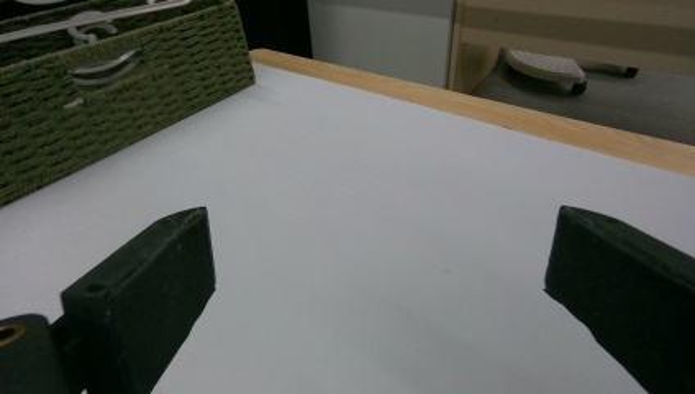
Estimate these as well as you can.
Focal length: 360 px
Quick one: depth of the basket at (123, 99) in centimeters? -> Its depth is about 43 cm.
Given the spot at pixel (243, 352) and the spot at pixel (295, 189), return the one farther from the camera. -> The spot at pixel (295, 189), by depth.
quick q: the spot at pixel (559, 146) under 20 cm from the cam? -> No
